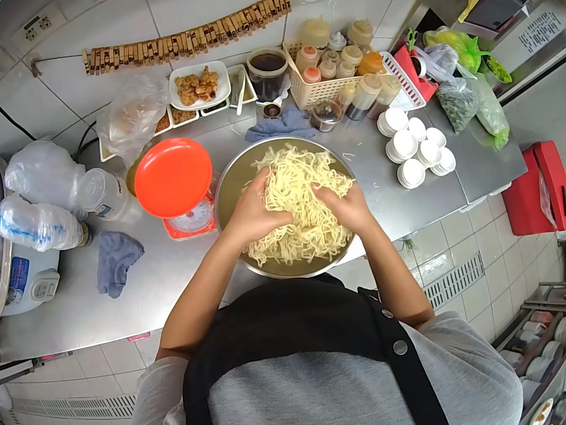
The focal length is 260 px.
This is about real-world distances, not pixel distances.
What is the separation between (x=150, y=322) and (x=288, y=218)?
474 mm

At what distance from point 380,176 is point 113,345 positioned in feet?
5.568

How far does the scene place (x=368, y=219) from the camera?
15.16 inches

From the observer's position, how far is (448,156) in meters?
0.622

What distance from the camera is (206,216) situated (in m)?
0.578

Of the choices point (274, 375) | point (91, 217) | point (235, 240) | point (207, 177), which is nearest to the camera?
point (274, 375)

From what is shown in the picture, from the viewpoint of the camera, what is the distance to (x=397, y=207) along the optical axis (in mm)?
655

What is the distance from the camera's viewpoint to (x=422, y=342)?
21.8cm

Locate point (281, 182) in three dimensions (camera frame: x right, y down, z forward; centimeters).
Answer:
(-0.3, -4.4, 37.2)

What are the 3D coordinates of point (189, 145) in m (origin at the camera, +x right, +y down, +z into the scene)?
(-0.174, -0.126, 0.446)

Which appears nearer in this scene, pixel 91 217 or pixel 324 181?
pixel 324 181

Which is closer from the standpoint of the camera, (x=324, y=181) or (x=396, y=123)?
(x=324, y=181)

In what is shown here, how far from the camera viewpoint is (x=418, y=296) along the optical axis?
0.356m

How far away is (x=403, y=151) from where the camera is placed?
617mm

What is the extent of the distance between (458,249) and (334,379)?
5.727 ft

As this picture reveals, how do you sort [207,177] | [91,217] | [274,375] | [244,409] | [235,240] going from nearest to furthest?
[244,409], [274,375], [235,240], [207,177], [91,217]

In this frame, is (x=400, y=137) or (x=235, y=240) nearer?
(x=235, y=240)

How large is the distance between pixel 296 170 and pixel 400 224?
0.410 meters

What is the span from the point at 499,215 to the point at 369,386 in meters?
2.171

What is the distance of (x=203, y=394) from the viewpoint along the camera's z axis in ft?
0.612

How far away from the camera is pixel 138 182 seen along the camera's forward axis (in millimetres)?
459

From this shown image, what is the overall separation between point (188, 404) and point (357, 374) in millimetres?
160

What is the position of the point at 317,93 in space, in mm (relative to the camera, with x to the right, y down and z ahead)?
(87, -309, 611)
